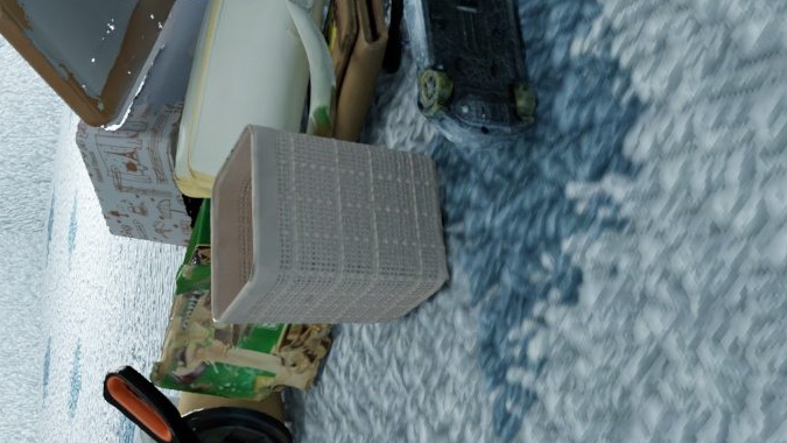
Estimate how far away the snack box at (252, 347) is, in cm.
75.7
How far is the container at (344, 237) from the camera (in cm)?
59.0
